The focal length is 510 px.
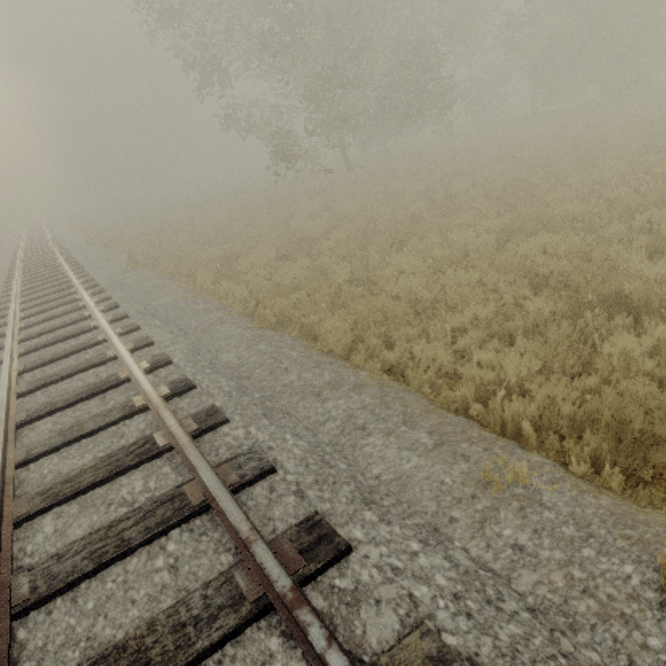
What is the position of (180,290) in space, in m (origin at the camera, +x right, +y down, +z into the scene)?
(-3.48, -0.95, 12.60)

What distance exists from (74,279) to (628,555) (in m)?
15.6

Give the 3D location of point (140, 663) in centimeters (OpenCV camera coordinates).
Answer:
(-103, 181, 283)

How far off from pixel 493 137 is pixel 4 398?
27591mm

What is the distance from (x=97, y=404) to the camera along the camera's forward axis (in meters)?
6.73

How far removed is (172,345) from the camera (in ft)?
26.9

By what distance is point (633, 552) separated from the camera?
8.94 ft

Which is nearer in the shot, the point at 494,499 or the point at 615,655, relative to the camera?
the point at 615,655

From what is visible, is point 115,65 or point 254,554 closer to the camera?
point 254,554

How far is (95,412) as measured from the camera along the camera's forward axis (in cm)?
652

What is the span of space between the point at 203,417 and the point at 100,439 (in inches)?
48.2

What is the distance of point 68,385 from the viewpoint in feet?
25.3

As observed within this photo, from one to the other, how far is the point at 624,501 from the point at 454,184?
14.3 metres

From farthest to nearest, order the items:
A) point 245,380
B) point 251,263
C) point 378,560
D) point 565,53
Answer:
1. point 565,53
2. point 251,263
3. point 245,380
4. point 378,560

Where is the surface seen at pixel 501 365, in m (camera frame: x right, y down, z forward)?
(1.96, 0.39, 5.75)

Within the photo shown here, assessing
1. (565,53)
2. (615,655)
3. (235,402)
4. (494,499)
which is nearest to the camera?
(615,655)

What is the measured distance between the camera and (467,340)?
623 centimetres

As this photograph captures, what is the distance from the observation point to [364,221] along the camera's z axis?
13.9 metres

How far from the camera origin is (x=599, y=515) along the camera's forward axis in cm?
305

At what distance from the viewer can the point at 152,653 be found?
2.86 m

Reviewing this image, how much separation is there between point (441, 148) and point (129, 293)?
73.4 feet

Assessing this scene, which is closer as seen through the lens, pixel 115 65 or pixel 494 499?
pixel 494 499
